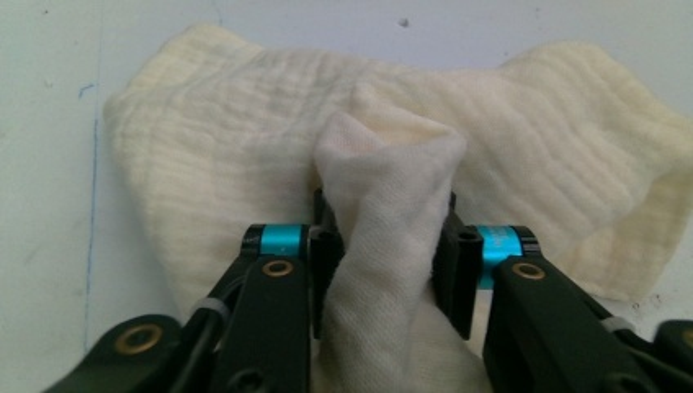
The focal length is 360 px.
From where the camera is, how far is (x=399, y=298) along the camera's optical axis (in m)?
0.074

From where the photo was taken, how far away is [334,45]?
0.172 meters

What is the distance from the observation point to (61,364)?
9.6 cm

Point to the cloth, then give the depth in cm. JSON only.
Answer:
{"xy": [245, 148], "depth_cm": 11.9}

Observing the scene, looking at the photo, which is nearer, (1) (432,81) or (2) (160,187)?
(2) (160,187)

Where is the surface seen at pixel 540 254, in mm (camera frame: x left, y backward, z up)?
(-44, -81, -13)

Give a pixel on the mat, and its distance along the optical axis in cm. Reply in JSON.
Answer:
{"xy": [49, 164], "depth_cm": 12.5}

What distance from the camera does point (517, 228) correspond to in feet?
0.284

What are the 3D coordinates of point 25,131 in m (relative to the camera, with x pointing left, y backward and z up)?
(0.120, -0.131, 0.024)

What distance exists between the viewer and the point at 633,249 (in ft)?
0.367

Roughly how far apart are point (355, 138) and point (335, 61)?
60 mm

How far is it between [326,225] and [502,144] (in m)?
0.073

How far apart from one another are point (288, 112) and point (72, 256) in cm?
8.5

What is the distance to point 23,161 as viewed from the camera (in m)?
0.125

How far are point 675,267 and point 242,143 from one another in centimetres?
14.6

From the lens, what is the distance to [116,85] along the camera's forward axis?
0.478ft

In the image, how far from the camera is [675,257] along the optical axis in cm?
11.6

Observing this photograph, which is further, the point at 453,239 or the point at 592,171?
the point at 592,171

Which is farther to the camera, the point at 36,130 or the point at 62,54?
the point at 62,54
